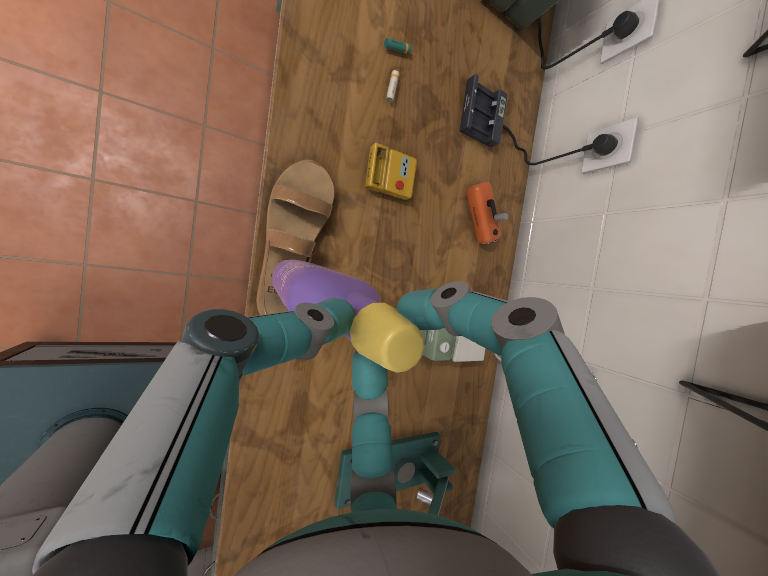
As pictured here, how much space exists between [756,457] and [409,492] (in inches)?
22.23

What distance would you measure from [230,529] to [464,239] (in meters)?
0.690

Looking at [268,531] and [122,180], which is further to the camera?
[122,180]

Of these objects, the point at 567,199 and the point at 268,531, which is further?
the point at 567,199

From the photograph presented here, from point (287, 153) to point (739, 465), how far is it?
2.588 ft

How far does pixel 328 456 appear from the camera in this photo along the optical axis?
51.3 cm

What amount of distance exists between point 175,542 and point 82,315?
54.68 inches

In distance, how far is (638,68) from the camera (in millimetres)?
518

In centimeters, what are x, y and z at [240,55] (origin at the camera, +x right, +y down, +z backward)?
(-58.6, -95.0, -110.5)

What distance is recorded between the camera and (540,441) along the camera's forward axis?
62 mm

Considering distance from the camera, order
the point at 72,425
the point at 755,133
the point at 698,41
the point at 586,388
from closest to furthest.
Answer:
the point at 586,388, the point at 755,133, the point at 698,41, the point at 72,425

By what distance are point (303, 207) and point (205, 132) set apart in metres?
1.039

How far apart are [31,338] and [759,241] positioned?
181.5 centimetres

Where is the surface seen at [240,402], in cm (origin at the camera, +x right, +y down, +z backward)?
(-22.8, 18.2, -43.0)

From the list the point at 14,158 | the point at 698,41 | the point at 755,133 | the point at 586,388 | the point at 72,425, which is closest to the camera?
the point at 586,388

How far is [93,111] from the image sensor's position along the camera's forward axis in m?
0.926

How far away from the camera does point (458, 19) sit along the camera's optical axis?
54.6 cm

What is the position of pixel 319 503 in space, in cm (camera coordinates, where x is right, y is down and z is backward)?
(-12.3, 41.1, -51.5)

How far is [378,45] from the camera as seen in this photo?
0.474m

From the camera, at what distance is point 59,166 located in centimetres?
90.3

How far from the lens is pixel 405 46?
48.3cm

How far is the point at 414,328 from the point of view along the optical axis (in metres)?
0.130
